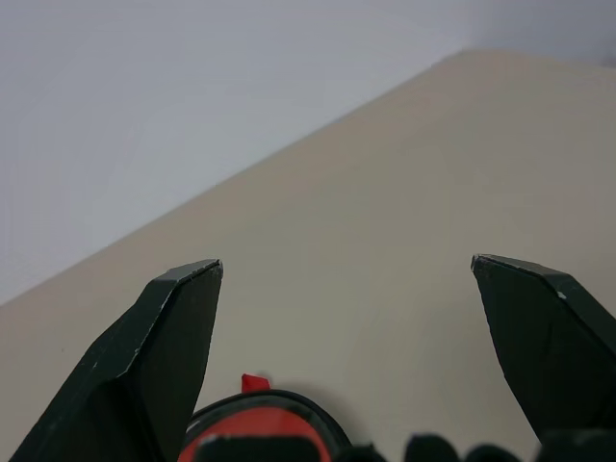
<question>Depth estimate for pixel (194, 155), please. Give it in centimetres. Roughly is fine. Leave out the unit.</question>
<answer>64</answer>
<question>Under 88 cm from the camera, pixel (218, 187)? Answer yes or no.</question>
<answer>Yes.</answer>
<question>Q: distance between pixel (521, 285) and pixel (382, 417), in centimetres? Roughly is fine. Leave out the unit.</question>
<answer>17</answer>
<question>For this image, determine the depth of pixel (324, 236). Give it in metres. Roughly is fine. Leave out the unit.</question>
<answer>0.39</answer>
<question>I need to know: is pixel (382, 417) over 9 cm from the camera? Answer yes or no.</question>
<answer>Yes.</answer>
